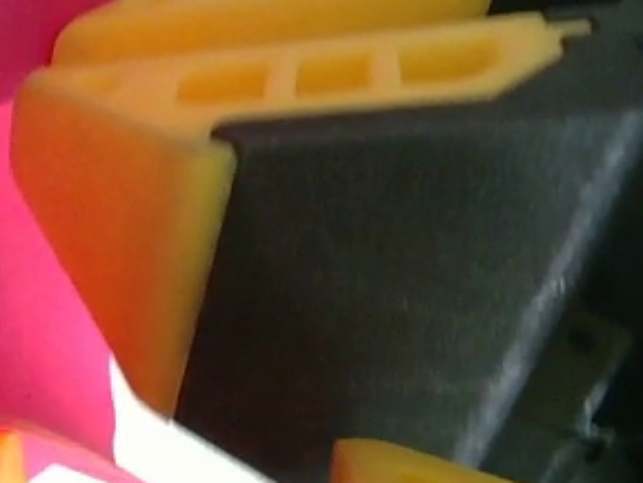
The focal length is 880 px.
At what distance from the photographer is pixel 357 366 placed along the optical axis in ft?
0.281

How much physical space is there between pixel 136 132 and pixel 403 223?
2.5 cm

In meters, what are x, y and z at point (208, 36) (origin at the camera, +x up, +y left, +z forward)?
(0.024, 0.013, 0.101)

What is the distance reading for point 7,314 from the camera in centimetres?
13.3

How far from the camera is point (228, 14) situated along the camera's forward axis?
0.330ft

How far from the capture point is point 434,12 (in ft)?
0.360

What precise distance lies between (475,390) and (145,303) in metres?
0.032

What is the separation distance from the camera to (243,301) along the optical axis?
0.081 meters

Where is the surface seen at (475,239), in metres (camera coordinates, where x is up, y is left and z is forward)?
(0.000, -0.013, 0.080)

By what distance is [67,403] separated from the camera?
6.21 inches

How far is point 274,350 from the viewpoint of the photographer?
0.276 feet

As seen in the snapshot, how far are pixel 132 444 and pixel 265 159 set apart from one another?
0.129 meters

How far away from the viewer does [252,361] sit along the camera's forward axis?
0.085m

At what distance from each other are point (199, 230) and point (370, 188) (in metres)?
0.015

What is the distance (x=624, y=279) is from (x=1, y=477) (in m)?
0.063

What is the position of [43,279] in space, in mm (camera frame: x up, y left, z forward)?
(-6, 45, 138)

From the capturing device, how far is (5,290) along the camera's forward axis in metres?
0.131

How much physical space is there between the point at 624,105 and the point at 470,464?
0.038 m
